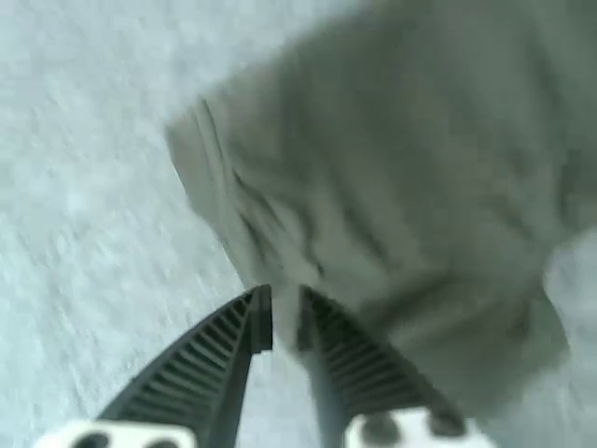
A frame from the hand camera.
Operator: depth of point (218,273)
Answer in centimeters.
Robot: 24.1 centimeters
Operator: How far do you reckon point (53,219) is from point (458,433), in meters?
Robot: 0.255 meters
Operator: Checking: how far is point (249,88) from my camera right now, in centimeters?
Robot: 23.7 centimeters
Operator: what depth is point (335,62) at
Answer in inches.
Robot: 9.1 inches
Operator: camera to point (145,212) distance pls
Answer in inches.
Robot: 9.7 inches
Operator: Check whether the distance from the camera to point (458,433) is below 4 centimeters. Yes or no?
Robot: no
